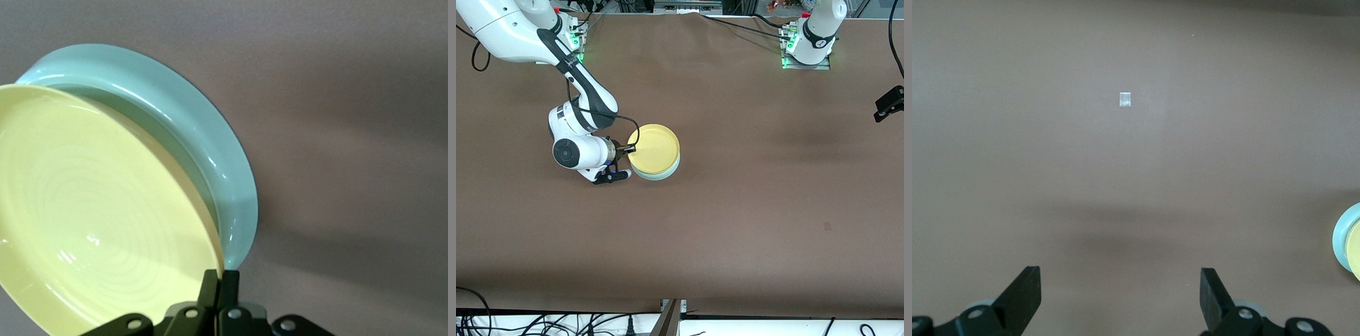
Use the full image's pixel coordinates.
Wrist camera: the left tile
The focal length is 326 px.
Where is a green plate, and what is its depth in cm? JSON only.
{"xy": [218, 164], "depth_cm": 17.5}
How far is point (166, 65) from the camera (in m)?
0.17
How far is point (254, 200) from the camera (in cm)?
18.8
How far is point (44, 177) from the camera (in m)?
0.20
